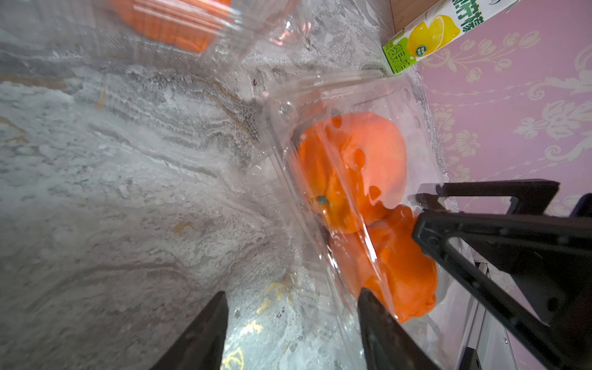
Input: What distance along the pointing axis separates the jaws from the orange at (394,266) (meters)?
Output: Around 0.025 m.
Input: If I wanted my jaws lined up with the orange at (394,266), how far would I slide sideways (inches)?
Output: Right 2.3 in.
